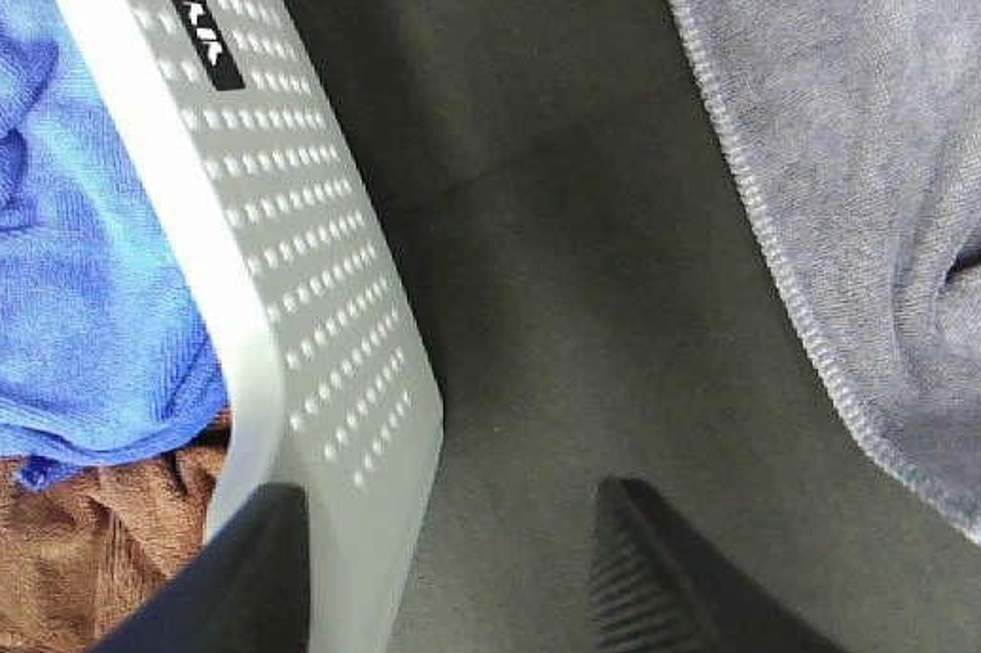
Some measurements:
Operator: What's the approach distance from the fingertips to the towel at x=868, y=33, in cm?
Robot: 18.6
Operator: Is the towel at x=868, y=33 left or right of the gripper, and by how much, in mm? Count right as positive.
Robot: +128
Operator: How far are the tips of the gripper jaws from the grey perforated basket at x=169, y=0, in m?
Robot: 0.122
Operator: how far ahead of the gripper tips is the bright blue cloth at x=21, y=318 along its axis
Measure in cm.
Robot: 15.1
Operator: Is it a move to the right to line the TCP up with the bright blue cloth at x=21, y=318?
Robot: No.
